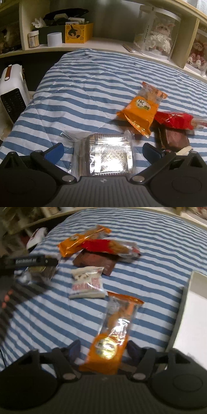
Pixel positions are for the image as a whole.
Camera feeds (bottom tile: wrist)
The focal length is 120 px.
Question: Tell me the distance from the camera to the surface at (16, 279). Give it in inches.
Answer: 10.3

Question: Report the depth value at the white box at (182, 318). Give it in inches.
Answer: 4.9

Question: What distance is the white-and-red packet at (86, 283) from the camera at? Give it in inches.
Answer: 7.8

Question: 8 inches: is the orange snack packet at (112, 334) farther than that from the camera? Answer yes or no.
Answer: no

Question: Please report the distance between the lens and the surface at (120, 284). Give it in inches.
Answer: 8.2

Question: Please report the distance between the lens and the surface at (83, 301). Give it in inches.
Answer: 8.2

